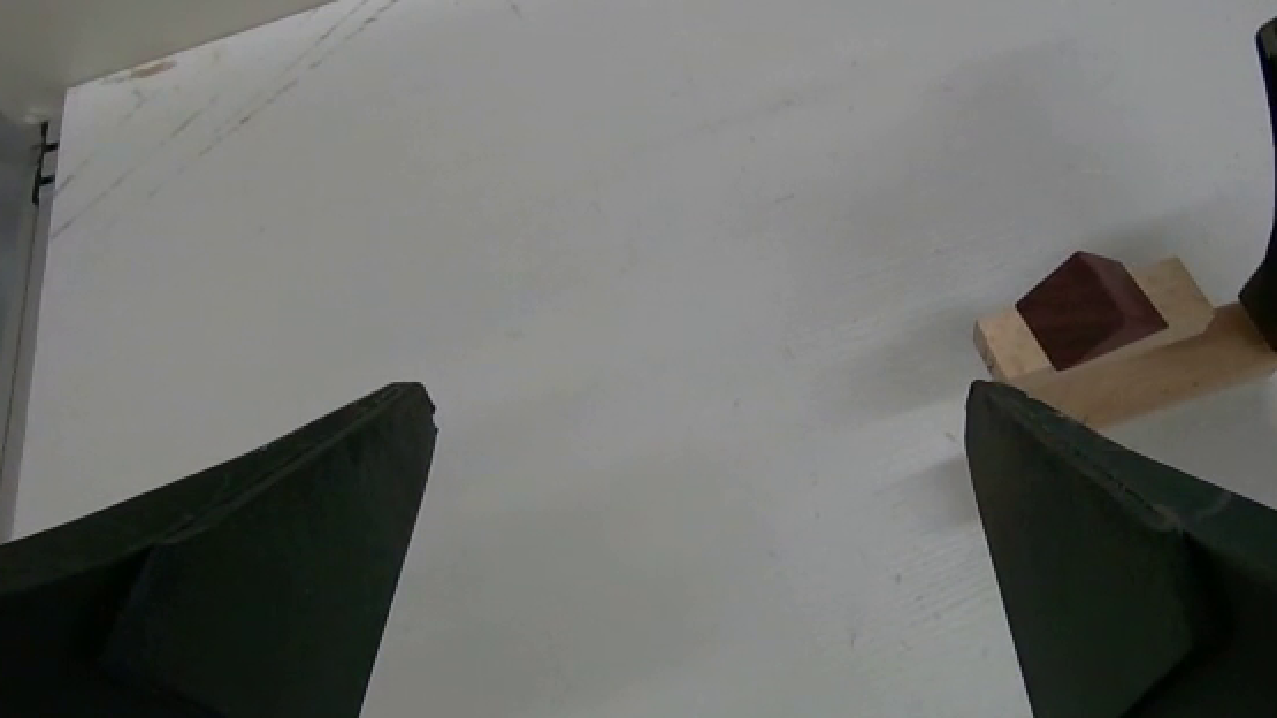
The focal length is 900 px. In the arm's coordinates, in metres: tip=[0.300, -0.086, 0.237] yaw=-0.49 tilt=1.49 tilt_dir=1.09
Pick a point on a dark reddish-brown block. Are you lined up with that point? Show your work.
Dark reddish-brown block: at (1084, 311)
Going straight down, the gripper lands at: (795, 684)
Gap right in the image ~ 0.106 m
Gap up in the image ~ 0.090 m
Image right, in the arm's axes = (cos(yaw), sin(yaw)) = (cos(-0.49), sin(-0.49)) = (0.882, -0.471)
Image up, in the arm's axes = (-sin(yaw), cos(yaw)) = (0.471, 0.882)
Move = gap right * image right + gap up * image up = 0.106 * (0.882, -0.471) + 0.090 * (0.471, 0.882) = (0.136, 0.029) m
Target = tip + move = (0.300, -0.086) + (0.136, 0.029) = (0.436, -0.057) m
Distance to move = sqrt(0.136**2 + 0.029**2) = 0.139 m
Lined up (within 0.02 m)? 0.139 >= 0.02, so no
